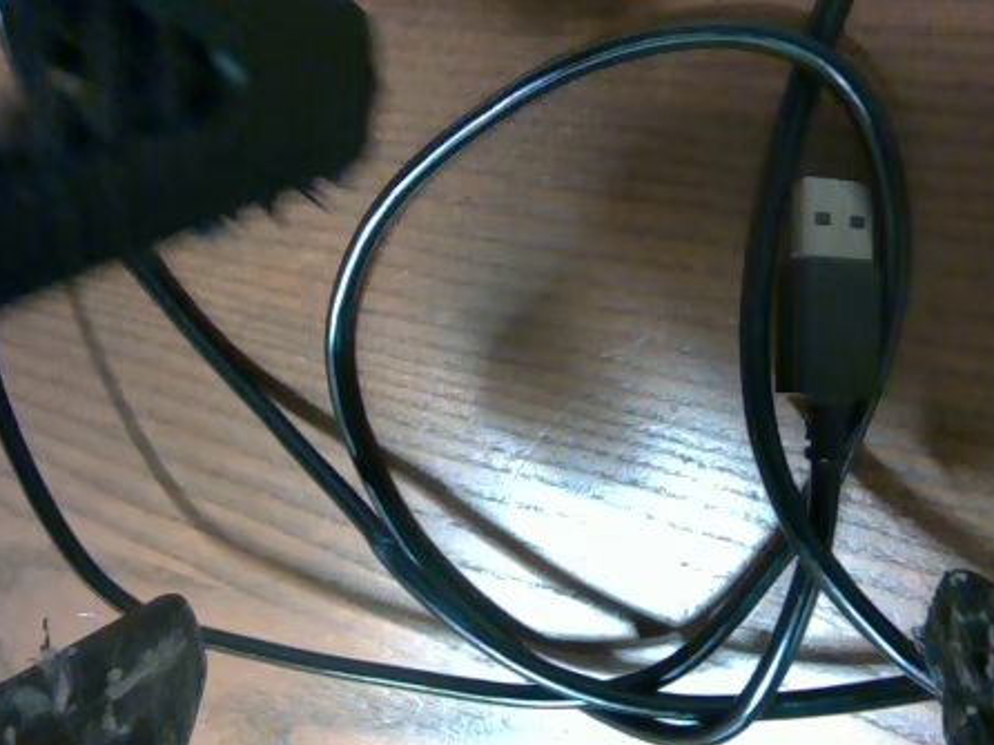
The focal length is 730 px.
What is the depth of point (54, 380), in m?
0.185
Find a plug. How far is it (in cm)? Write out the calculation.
Location: (830, 282)
Edge pixels: (829, 179), (829, 402)
Size in the image = 402 - 179 = 223 px
Physical size ≈ 3.4 cm
Depth = focal length × physical size / size in the image = 730 × 3.4 / 223 = 11.1 cm
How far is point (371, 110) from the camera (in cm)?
7.0
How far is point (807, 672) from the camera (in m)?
0.131
